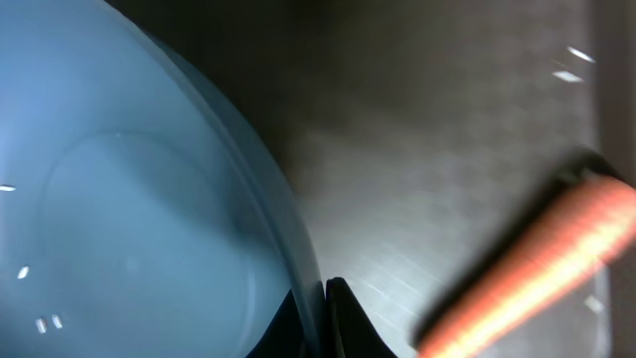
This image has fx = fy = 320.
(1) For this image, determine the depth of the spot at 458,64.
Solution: 16.2 centimeters
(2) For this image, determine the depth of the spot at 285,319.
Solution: 6.7 centimeters
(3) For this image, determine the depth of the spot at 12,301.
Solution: 13.9 centimeters
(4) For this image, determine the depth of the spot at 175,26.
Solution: 17.1 centimeters
